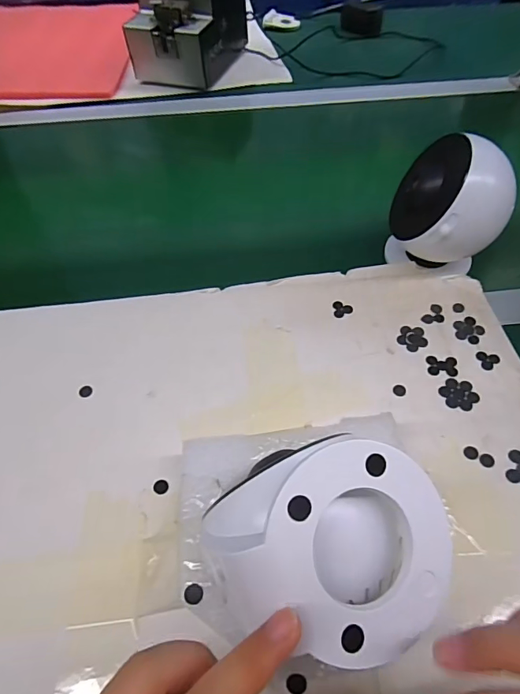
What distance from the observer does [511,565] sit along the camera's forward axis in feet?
0.90

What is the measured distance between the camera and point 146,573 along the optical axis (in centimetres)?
27.8

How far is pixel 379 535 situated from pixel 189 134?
106.5cm

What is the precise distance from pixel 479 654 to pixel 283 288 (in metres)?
0.32

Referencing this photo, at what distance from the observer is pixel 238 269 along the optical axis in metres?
1.25

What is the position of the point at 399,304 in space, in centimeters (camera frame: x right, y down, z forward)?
(13.1, -4.0, 40.5)

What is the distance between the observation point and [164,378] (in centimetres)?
36.6

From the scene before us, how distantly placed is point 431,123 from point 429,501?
1.25 m

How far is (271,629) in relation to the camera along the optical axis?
15.5 cm

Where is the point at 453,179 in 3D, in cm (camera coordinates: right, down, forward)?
(16.0, -13.8, 35.6)

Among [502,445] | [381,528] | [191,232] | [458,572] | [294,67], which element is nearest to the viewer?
[381,528]

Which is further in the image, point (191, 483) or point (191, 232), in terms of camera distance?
point (191, 232)

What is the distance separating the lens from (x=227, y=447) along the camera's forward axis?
11.51 inches

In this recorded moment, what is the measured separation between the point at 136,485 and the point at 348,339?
8.27 inches

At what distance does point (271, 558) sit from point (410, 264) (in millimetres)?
337

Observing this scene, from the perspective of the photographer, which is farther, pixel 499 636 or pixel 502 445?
pixel 502 445

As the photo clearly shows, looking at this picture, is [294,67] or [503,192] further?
[294,67]

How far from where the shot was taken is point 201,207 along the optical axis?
1155 mm

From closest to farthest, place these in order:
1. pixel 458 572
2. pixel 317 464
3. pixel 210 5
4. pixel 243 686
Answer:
pixel 243 686
pixel 317 464
pixel 458 572
pixel 210 5

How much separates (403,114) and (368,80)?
0.52 metres

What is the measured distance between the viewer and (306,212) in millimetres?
1245

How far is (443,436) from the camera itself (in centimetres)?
32.9

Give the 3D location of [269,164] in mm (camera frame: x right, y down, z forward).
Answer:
(27, -479, 1153)
